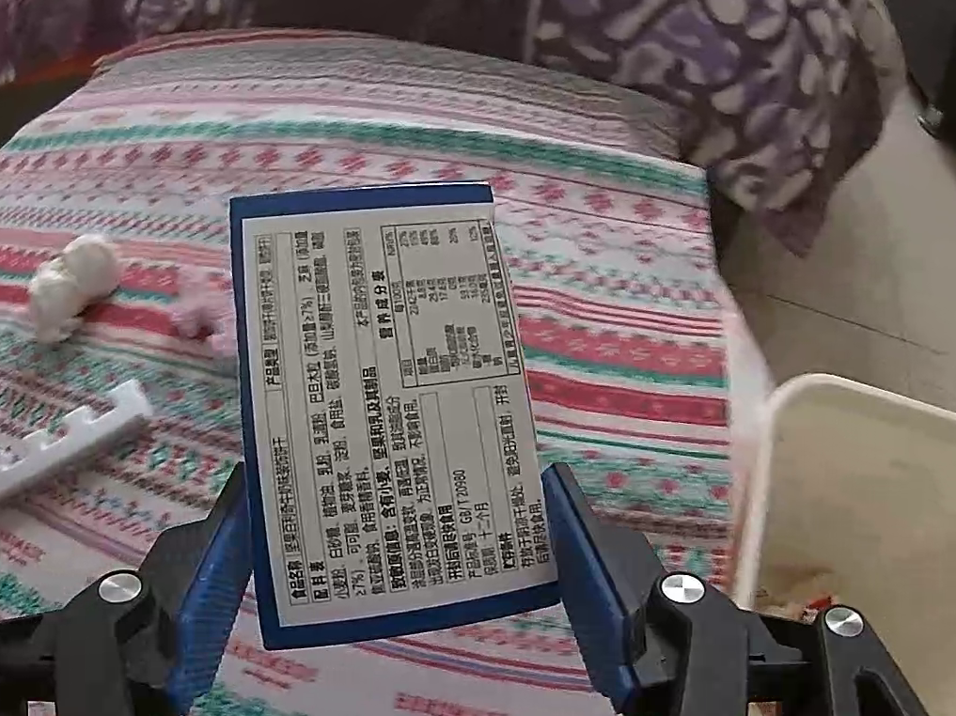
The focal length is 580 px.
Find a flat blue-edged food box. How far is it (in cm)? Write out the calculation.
Pixel: (387, 397)
Opposite edges: (242, 427), (528, 389)
Span in pixels = sqrt((528 - 242)^2 + (427 - 389)^2) = 289 px
True span ≈ 5.4 cm
Depth = focal length * true span / span in pixels = 580 * 5.4 / 289 = 10.8 cm
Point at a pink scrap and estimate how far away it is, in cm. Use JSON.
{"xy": [209, 308], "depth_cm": 26.9}
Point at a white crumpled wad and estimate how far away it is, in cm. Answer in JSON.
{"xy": [72, 280], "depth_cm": 27.8}
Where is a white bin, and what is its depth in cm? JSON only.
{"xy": [884, 520], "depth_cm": 27.0}
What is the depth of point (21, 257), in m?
0.336
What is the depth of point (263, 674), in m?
0.186
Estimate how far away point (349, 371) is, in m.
0.106
